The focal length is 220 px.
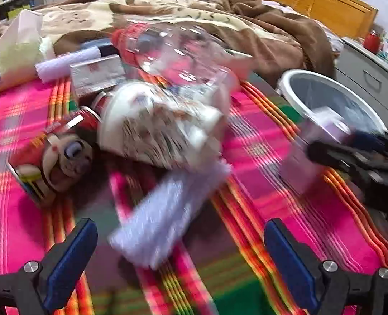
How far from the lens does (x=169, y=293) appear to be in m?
0.123

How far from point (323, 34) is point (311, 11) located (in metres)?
0.588

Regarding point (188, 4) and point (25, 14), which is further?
point (188, 4)

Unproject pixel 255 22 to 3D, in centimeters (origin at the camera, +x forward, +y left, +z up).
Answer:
(88.5, -30.3, 64.1)

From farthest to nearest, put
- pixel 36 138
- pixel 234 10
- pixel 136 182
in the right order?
pixel 234 10 > pixel 136 182 > pixel 36 138

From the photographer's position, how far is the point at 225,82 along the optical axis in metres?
0.211

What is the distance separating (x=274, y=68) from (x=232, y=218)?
708mm

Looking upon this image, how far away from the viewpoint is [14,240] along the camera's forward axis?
0.125 m

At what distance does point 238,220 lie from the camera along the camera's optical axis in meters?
0.168

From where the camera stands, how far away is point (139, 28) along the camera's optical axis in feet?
0.630

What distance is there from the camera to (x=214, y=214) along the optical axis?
170 mm

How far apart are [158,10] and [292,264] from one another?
1.055m

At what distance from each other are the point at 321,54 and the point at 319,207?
0.844m

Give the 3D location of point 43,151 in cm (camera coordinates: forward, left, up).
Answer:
(13.3, 10.9, 0.5)

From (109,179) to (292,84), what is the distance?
1.258ft

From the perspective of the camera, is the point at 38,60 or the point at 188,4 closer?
the point at 38,60

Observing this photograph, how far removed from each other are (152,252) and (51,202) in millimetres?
88

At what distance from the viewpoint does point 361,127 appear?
1.206ft

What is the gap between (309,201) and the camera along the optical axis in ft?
0.612

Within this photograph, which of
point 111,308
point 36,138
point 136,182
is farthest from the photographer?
point 136,182

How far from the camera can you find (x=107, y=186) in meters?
0.176

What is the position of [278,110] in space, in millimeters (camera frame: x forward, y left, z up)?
(285, -117, 65)

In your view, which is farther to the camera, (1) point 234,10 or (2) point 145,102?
(1) point 234,10
